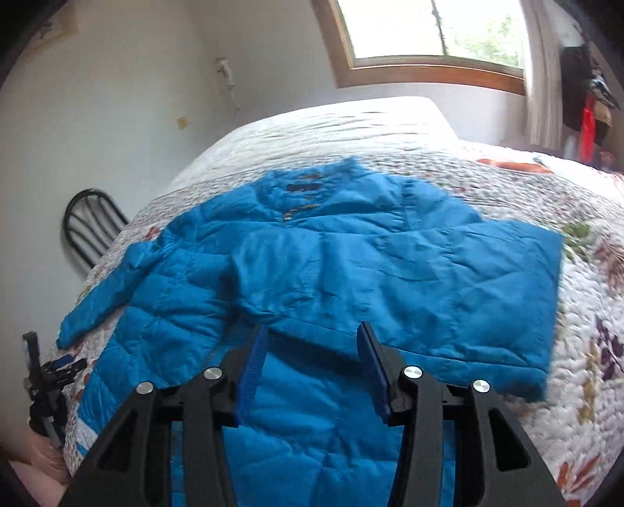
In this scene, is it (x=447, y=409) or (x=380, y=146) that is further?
(x=380, y=146)

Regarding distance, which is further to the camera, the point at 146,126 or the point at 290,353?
the point at 146,126

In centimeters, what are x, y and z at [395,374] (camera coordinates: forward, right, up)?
(7.7, 3.0, -4.0)

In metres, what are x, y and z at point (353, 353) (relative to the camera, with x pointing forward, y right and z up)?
(0.173, 0.032, -0.067)

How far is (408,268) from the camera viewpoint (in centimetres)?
20.9

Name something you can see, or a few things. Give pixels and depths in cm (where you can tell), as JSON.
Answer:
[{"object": "wood-framed window", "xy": [429, 39]}, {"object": "blue quilted jacket", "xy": [332, 429], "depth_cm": 14.4}]

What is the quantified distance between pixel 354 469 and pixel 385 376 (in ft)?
0.356

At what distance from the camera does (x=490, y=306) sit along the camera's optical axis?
0.499ft

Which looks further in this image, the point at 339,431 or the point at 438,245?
the point at 438,245

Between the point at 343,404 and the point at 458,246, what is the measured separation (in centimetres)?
18.3

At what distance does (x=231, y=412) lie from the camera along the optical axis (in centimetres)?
6.2

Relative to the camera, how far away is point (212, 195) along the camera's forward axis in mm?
540

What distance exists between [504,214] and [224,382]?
38.8 centimetres

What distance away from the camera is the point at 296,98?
4.863 ft

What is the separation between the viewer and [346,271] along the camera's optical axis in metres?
0.224

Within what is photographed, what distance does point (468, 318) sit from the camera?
0.156 metres

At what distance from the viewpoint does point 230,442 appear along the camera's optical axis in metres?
0.146

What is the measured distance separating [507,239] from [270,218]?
1.060 ft
